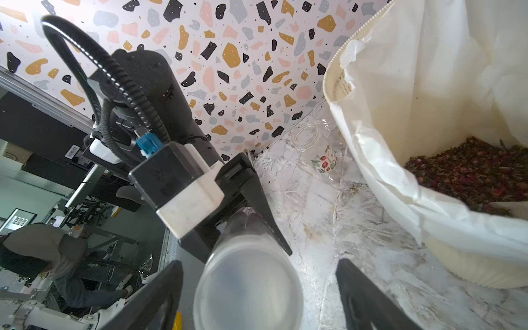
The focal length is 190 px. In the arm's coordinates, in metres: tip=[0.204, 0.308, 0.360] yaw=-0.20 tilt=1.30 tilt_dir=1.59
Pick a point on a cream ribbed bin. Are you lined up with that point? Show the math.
Cream ribbed bin: pixel (471, 274)
Where the gripper would land if lowered straight down: (391, 327)
Gap right in the picture ~ 0.121 m
Gap up in the picture ~ 0.043 m
Picture right, in the arm's axes = (cos(yaw), sin(yaw)) = (cos(-0.20), sin(-0.20)) = (0.980, -0.199)
Picture up, in the arm's axes = (-sin(yaw), cos(yaw)) = (0.199, 0.980)
Move = gap right * picture right + gap up * picture up = 0.121 * (0.980, -0.199) + 0.043 * (0.199, 0.980) = (0.127, 0.018) m
Target = tip + move = (0.204, 0.308) + (0.127, 0.018) = (0.331, 0.326) m
Length of the move = sqrt(0.127**2 + 0.018**2) = 0.128 m
Lined up (within 0.02 m)? 0.128 >= 0.02, so no
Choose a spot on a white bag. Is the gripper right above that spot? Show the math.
White bag: pixel (399, 99)
Where the gripper would land if lowered straight down: (391, 327)
Gap right in the picture ~ 0.140 m
Gap up in the picture ~ 0.219 m
Picture right, in the arm's axes = (cos(yaw), sin(yaw)) = (cos(-0.20), sin(-0.20)) = (0.980, -0.199)
Picture up, in the arm's axes = (-sin(yaw), cos(yaw)) = (0.199, 0.980)
Move = gap right * picture right + gap up * picture up = 0.140 * (0.980, -0.199) + 0.219 * (0.199, 0.980) = (0.181, 0.187) m
Target = tip + move = (0.204, 0.308) + (0.181, 0.187) = (0.385, 0.495) m
Length of the move = sqrt(0.181**2 + 0.187**2) = 0.260 m
Lined up (within 0.02 m)? 0.260 >= 0.02, so no
